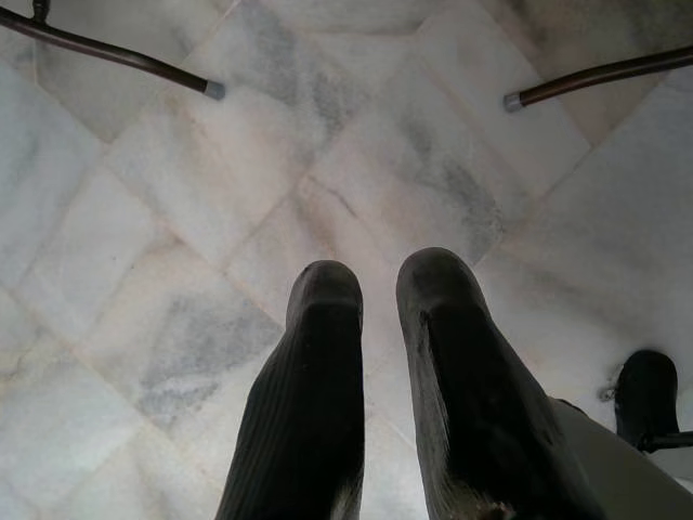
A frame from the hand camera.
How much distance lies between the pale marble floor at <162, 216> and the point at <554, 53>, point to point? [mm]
646
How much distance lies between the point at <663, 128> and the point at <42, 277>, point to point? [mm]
981
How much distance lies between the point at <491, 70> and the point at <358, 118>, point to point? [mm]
208
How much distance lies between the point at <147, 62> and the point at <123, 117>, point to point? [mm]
135
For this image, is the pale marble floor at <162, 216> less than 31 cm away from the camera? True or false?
false
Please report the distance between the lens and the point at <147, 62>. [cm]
61
